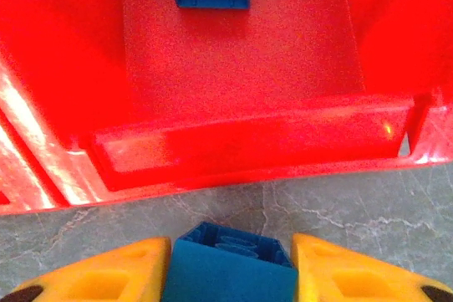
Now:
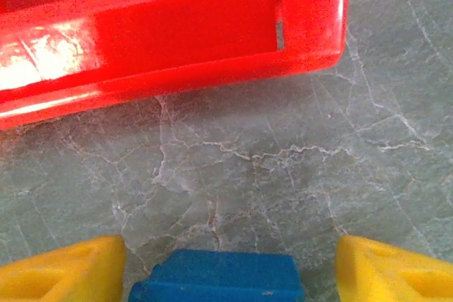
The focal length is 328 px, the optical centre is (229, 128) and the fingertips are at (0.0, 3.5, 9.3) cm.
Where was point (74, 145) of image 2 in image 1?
[183, 204]
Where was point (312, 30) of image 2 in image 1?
[437, 145]
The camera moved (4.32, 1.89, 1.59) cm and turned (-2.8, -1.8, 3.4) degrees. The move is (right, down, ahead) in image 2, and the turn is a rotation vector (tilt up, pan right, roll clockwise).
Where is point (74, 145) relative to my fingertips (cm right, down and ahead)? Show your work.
Match in image 1: (183, 204)
Lens distortion: small
Corrected for the turn = (183, 204) rotated by (2.8, 1.8, -3.4) degrees = (198, 189)
Shift in x = 198 - 74 = 124 px
Pixels from centre = 198 - 229 = -31 px
Depth = (focal length × move right - pixels from centre × move ahead) / shift = (328 × 4.32 - (-31) × 1.59) / 124 = (1416.96 - (-49.29)) / 124 = 1466.25 / 124 = 11.8 cm
Right of the camera = (x - centre x) × depth / focal length = (74 - 229) × 11.8 / 328 = -5.6 cm
Down from the camera = (y - centre y) × depth / focal length = (145 - 128) × 11.8 / 328 = 0.6 cm
From the fingertips = (right, down, depth) - fingertips = (-5.6, 0.6, 11.8) - (0.0, 3.5, 9.3) = (-5.6, -2.9, 2.5) cm
Between the fingers? no
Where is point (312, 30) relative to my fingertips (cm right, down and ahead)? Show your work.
Match in image 1: (437, 145)
Lens distortion: small
Corrected for the turn = (437, 145) rotated by (2.8, 1.8, -3.4) degrees = (452, 116)
Shift in x = 452 - 312 = 140 px
Pixels from centre = 452 - 229 = 223 px
Depth = (focal length × move right - pixels from centre × move ahead) / shift = (328 × 4.32 - 223 × 1.59) / 140 = (1416.96 - 354.57) / 140 = 1062.39 / 140 = 7.6 cm
Right of the camera = (x - centre x) × depth / focal length = (312 - 229) × 7.6 / 328 = 1.9 cm
Down from the camera = (y - centre y) × depth / focal length = (30 - 128) × 7.6 / 328 = -2.3 cm
From the fingertips = (right, down, depth) - fingertips = (1.9, -2.3, 7.6) - (0.0, 3.5, 9.3) = (1.9, -5.8, -1.7) cm
Between the fingers? no
